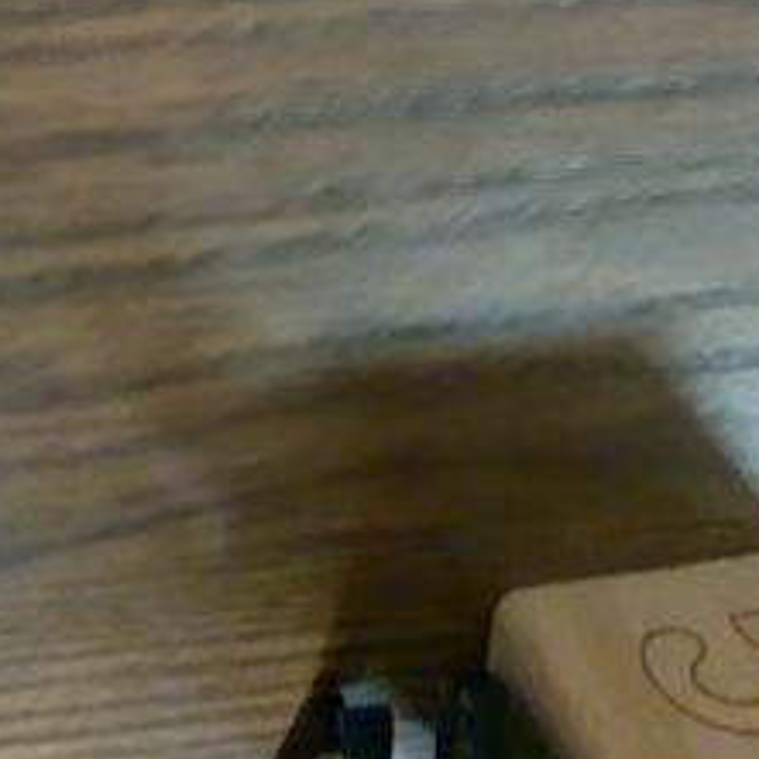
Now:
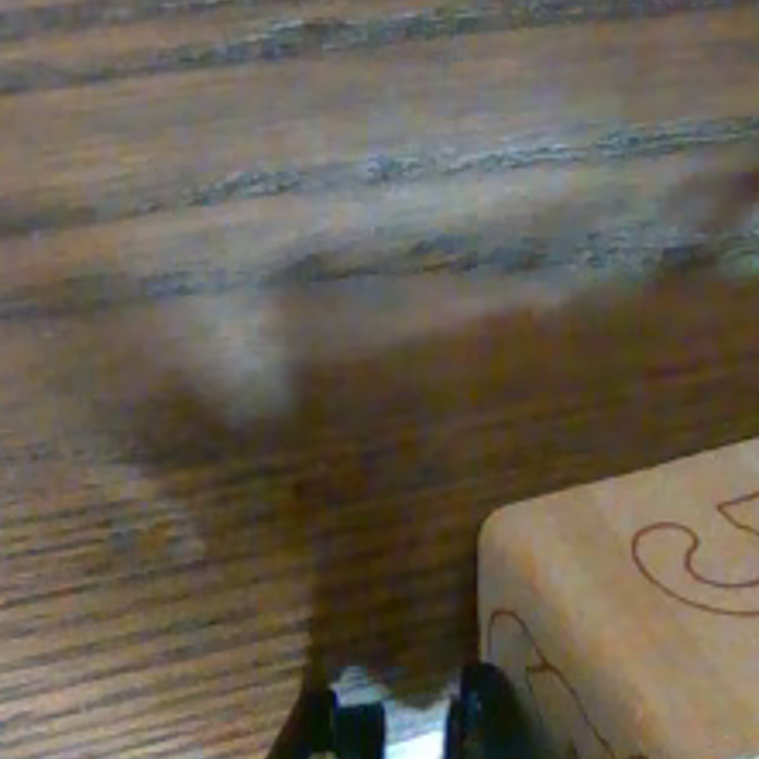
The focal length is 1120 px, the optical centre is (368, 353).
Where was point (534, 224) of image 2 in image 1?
out of view
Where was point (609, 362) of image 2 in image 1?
out of view
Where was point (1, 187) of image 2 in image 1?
out of view
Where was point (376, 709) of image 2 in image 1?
on the gripper
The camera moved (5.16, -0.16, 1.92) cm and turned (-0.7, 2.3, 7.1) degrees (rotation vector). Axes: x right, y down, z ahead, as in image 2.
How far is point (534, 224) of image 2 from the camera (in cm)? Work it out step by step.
Same point in image 1: out of view, so can't triangulate
Depth ≈ 8.4 cm
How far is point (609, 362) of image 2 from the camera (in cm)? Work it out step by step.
Same point in image 1: out of view, so can't triangulate
Depth ≈ 9.1 cm
